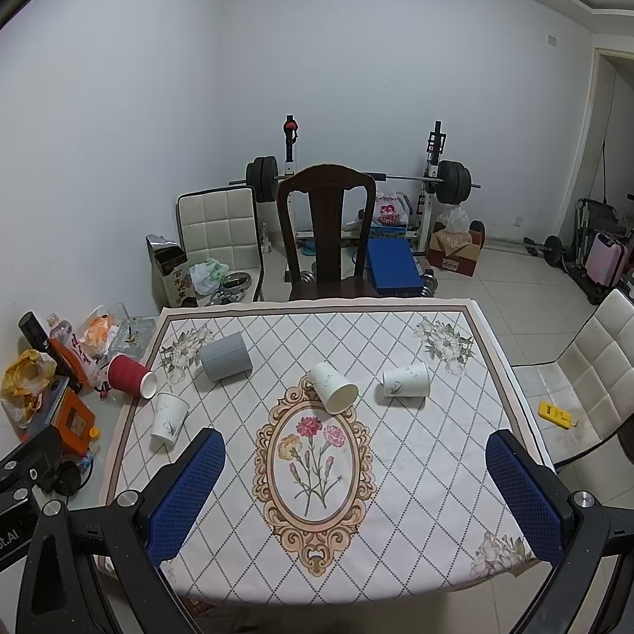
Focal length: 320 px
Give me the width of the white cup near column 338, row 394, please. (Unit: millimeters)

Approx. 61 millimeters.

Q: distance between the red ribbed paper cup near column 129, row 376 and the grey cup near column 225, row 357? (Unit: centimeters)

Approx. 23.5 centimeters.

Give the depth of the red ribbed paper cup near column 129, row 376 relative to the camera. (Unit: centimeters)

Approx. 54.9 centimeters.

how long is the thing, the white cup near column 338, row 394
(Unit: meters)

Approx. 0.100 meters.

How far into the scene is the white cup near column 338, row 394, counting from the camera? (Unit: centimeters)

Approx. 56.5 centimeters.

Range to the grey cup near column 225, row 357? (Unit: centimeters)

Approx. 59.8 centimeters.

